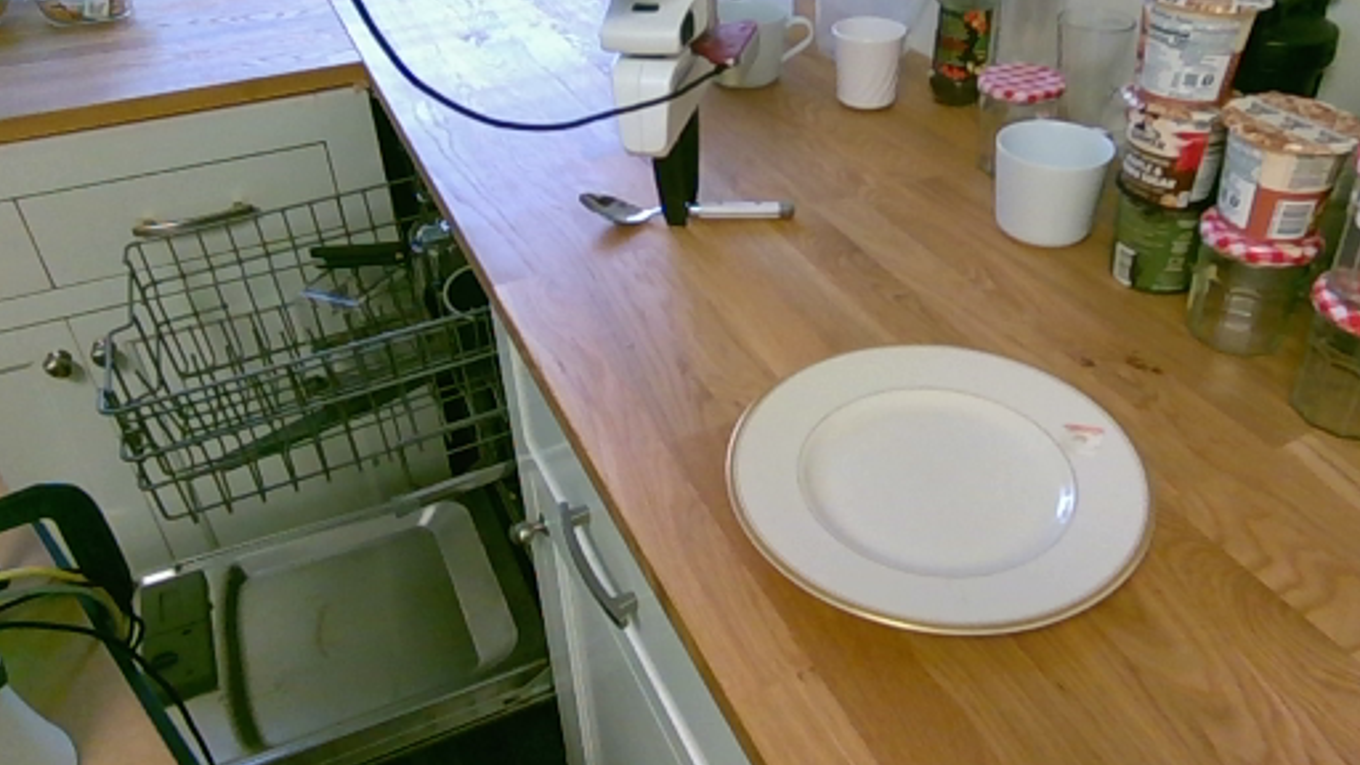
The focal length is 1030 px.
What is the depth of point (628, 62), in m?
0.792
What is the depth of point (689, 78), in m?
0.864
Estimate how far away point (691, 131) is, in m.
0.930
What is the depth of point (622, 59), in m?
0.794
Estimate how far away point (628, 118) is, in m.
0.799
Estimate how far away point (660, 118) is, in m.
0.794
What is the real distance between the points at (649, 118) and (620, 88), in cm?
3.1
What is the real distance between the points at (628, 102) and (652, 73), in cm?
3.0
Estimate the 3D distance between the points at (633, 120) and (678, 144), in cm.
7.8
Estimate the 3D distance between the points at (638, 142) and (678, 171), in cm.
7.9
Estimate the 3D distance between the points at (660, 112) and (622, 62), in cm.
4.8
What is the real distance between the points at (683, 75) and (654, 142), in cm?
8.5
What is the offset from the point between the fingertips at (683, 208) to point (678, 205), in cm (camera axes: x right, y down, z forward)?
-0.1, 0.1, -4.0
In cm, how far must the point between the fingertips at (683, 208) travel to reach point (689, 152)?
5.1
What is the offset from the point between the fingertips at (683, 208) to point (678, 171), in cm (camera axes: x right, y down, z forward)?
0.1, -2.6, -6.5
